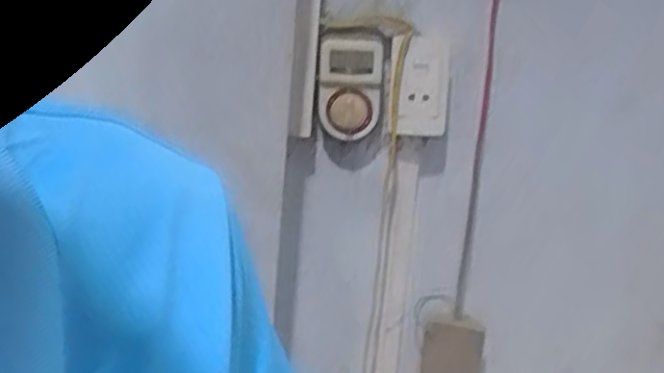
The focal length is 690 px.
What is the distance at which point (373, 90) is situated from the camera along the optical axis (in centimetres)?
84.2

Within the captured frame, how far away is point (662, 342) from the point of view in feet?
3.089

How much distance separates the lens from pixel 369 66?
825mm

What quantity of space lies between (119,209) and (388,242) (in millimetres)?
698

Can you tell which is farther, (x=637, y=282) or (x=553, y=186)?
(x=553, y=186)

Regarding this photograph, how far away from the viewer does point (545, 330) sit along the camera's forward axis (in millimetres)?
1092

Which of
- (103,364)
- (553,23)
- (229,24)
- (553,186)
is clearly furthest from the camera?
(553,186)

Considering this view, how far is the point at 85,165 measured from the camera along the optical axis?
25.3cm

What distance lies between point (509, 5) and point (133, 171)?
801 mm

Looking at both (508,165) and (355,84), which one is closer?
(355,84)

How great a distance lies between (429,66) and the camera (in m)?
0.825

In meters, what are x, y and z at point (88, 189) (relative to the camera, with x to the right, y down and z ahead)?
(-0.088, 0.001, 0.249)

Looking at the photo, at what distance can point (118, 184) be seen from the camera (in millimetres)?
259

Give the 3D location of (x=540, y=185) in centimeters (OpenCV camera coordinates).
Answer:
(31.8, -0.2, 105.6)

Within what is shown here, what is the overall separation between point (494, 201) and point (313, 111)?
1.369ft

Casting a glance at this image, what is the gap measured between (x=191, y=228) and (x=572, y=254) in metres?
0.883

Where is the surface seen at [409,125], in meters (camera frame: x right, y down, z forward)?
(0.096, -0.076, 0.857)

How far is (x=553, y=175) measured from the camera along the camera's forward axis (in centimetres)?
102.7

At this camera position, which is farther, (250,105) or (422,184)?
(422,184)

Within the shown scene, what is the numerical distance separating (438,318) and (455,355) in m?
0.052

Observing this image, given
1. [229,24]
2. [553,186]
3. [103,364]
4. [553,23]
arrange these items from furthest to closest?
[553,186] > [553,23] > [229,24] > [103,364]

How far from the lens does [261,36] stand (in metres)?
0.771

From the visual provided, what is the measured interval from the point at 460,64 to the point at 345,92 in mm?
150
